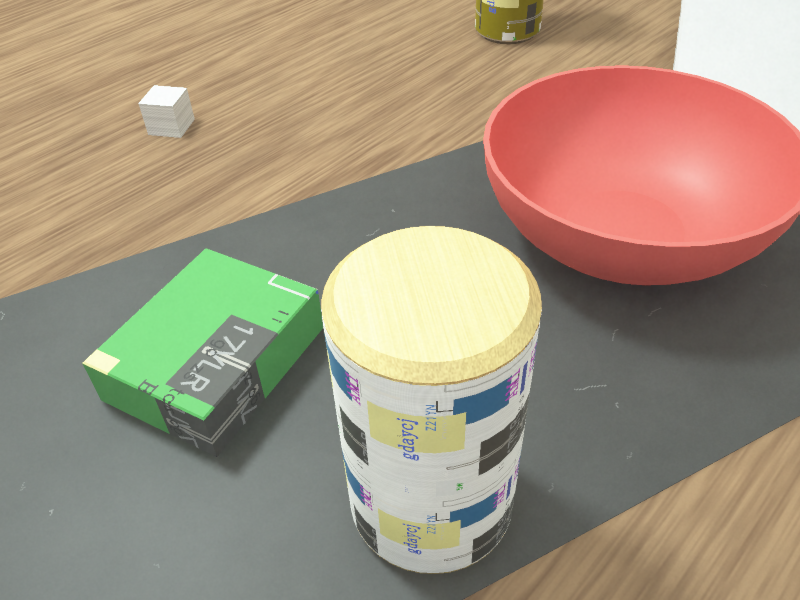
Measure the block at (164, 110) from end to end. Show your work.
Physical span ~ 3.5 cm
Opposite edges: (140, 109), (192, 113)
Span in pixels = sqrt((192 - 140)**2 + (113 - 109)**2) = 52 px
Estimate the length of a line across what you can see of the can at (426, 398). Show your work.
Physical span ~ 6.2 cm
Opposite edges: (332, 385), (526, 413)
Span in pixels = sqrt((526 - 332)**2 + (413 - 385)**2) = 196 px
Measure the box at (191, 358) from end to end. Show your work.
Physical span ~ 9.0 cm
Opposite edges: (142, 419), (264, 270)
Span in pixels = sqrt((264 - 142)**2 + (419 - 270)**2) = 193 px
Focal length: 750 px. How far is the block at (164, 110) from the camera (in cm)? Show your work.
Depth = focal length * physical span / span in pixels = 750 * 3.5 / 52 = 50.5 cm
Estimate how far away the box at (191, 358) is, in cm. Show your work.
Depth = focal length * physical span / span in pixels = 750 * 9.0 / 193 = 35.0 cm
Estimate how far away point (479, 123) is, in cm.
51.3
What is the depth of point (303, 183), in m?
0.470
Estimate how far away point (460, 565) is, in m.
0.280
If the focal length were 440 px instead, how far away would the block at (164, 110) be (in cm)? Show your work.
Depth = focal length * physical span / span in pixels = 440 * 3.5 / 52 = 29.6 cm
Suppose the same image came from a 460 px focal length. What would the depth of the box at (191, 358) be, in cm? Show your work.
Depth = focal length * physical span / span in pixels = 460 * 9.0 / 193 = 21.5 cm
